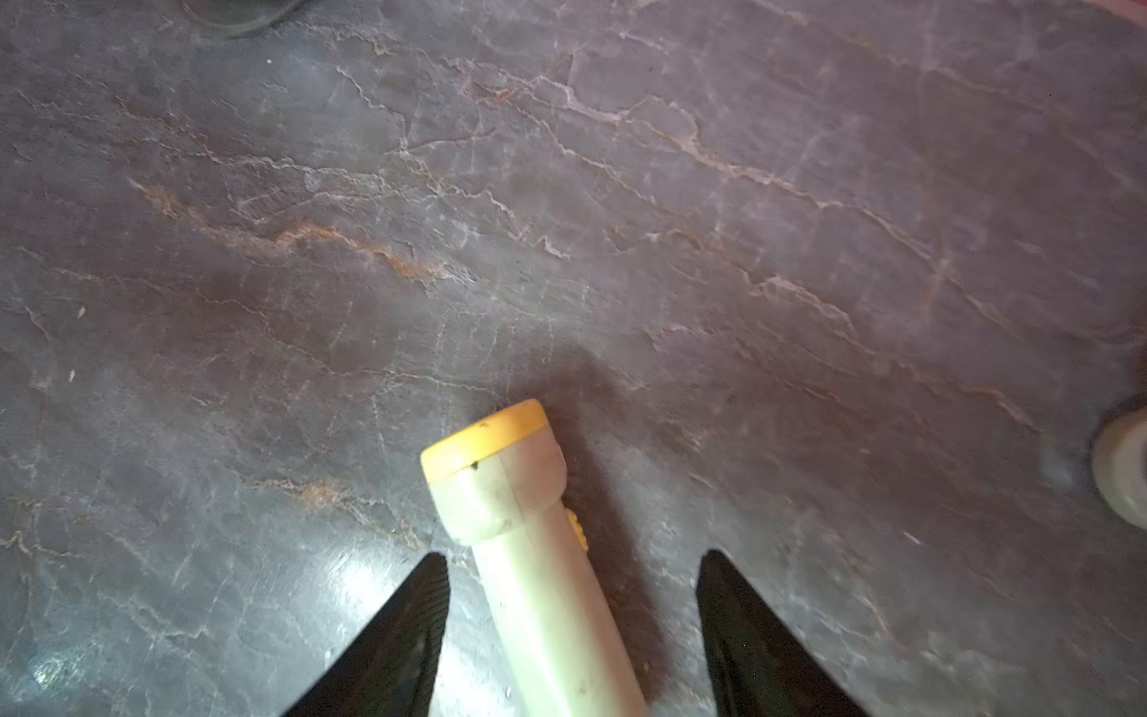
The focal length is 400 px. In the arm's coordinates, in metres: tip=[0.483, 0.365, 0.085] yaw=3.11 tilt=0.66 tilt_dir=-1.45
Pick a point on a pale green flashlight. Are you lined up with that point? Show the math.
Pale green flashlight: at (539, 588)
Where the gripper would land if lowered vertically: (581, 541)
Offset right in the image ≈ -0.012 m
Offset up in the image ≈ -0.011 m
Image right, in the arm's axes = (cos(yaw), sin(yaw)) = (cos(3.11), sin(3.11)) = (-1.000, 0.032)
Image up, in the arm's axes = (-sin(yaw), cos(yaw)) = (-0.032, -1.000)
Move = offset right * image right + offset up * image up = -0.012 * (-1.000, 0.032) + (-0.011) * (-0.032, -1.000) = (0.012, 0.011) m
New position = tip + move = (0.483, 0.365) + (0.012, 0.011) = (0.495, 0.376) m
Length of the move = sqrt(0.012^2 + 0.011^2) = 0.016 m
Lined up (within 0.02 m)? 0.016 < 0.02, so yes
